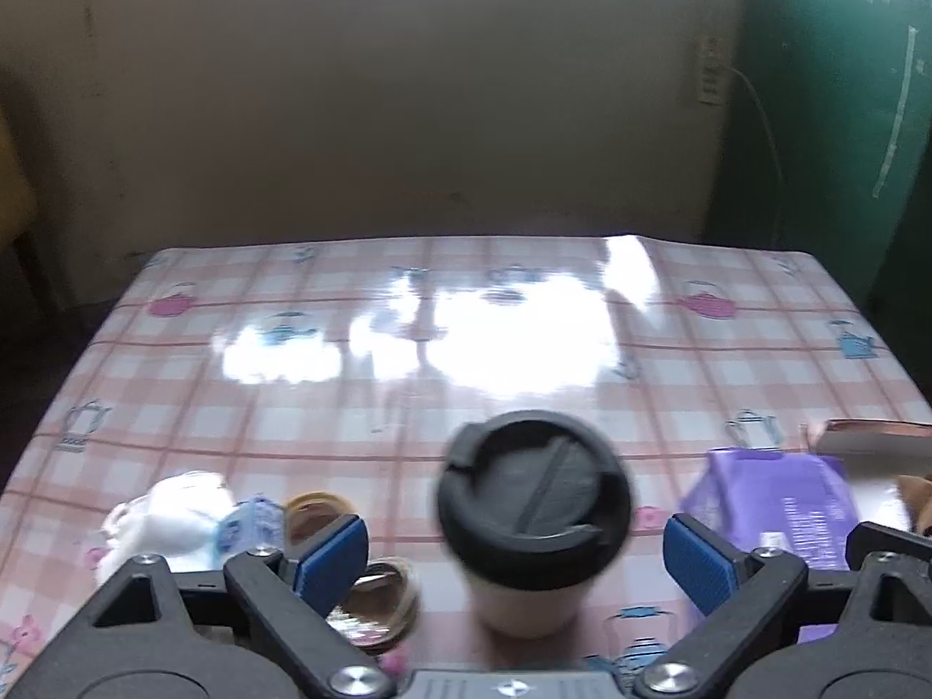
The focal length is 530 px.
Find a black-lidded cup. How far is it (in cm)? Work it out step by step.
Position in the image: (534, 506)
Edges: (451, 554), (628, 478)
Size in the image = √((628 - 451)² + (554 - 478)²) = 193 px
Physical size ≈ 7.9 cm
Distance from the camera = focal length · physical size / size in the image = 530 · 7.9 / 193 = 21.7 cm
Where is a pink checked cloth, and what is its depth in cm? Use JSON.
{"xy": [520, 343], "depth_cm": 46.2}
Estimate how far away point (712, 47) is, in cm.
87.7
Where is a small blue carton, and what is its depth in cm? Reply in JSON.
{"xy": [249, 528], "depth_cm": 26.9}
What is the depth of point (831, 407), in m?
0.424
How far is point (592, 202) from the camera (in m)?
1.176
